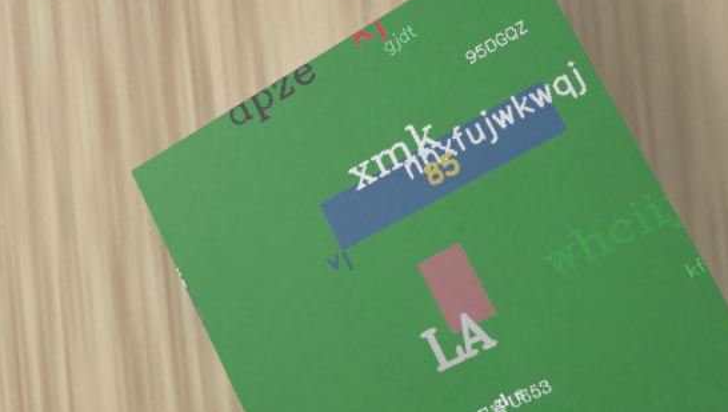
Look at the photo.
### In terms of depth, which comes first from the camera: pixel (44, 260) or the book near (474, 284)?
From the camera's viewpoint, the closer of pixel (44, 260) and the book near (474, 284) is the book near (474, 284).

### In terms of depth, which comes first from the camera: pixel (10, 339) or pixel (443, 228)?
From the camera's viewpoint, the closer of pixel (10, 339) and pixel (443, 228) is pixel (443, 228).

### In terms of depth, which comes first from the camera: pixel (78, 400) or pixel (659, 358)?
From the camera's viewpoint, the closer of pixel (78, 400) and pixel (659, 358) is pixel (659, 358).

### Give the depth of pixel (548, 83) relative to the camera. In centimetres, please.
In this image, the depth of pixel (548, 83) is roughly 17.4 centimetres.

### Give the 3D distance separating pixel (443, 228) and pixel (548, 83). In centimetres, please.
Straight-line distance, pixel (443, 228) to pixel (548, 83): 4.7 centimetres.

